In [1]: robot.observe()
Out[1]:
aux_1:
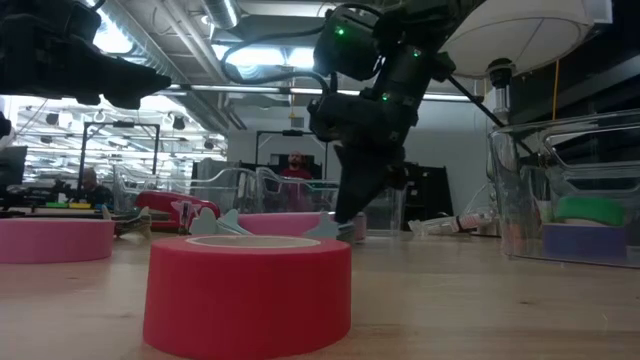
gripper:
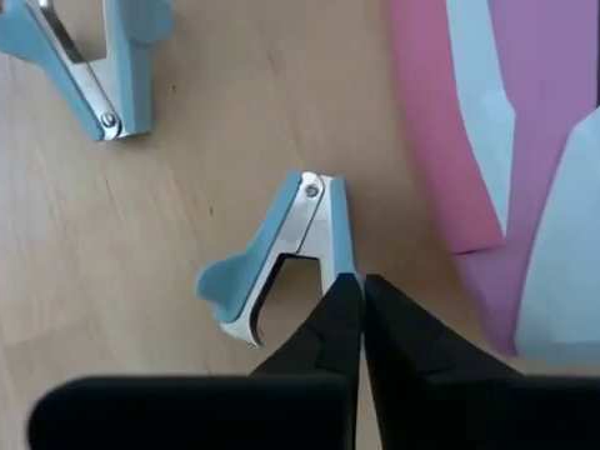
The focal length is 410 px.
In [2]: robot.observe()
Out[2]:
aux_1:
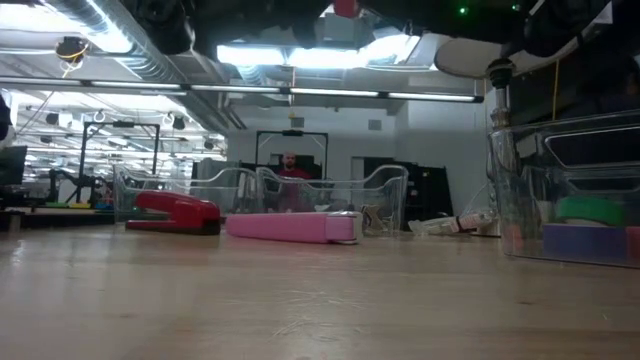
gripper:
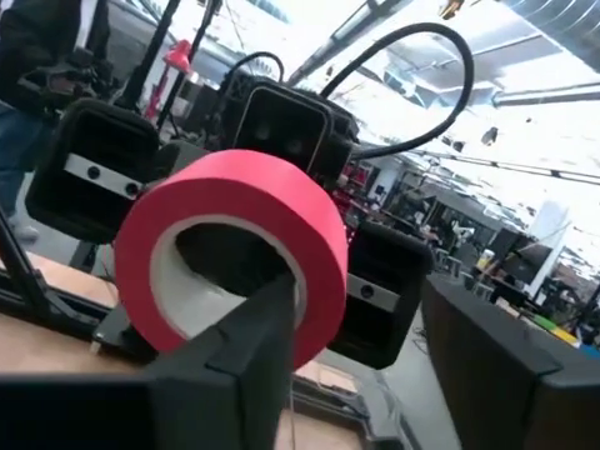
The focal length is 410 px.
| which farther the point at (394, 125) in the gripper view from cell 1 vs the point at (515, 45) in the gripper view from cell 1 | The point at (394, 125) in the gripper view from cell 1 |
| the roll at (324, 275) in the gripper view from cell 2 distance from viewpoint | 0.106 metres |
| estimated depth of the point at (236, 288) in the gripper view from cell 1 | 0.133 metres |
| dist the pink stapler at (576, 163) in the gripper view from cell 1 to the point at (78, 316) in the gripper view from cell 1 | 0.171 metres |
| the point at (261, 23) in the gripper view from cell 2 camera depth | 4.597 metres |
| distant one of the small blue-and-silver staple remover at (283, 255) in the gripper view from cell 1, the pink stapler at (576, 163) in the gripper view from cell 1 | The small blue-and-silver staple remover |
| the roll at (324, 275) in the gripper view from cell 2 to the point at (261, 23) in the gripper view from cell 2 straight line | 5.064 metres |
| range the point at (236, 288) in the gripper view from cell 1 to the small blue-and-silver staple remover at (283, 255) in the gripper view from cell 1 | 0.019 metres |
